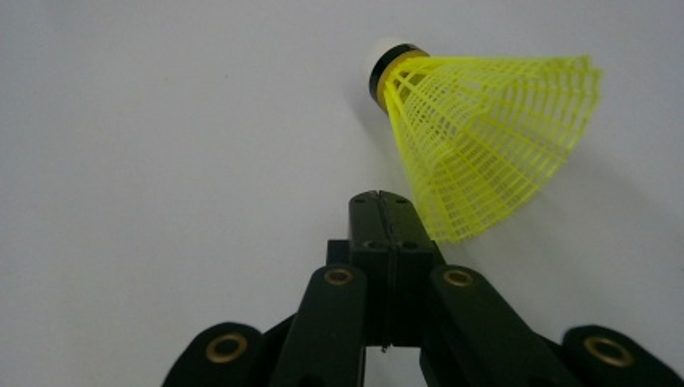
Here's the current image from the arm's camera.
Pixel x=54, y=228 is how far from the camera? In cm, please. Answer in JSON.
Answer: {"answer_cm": 14.9}
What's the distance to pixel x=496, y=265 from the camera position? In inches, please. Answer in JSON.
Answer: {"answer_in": 4.7}
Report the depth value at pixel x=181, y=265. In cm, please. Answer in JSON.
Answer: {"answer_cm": 13.5}
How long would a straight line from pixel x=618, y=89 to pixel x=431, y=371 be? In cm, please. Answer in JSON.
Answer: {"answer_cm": 14.2}
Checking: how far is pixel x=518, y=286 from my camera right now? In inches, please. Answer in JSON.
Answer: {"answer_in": 4.6}
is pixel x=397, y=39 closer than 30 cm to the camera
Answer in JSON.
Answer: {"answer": true}
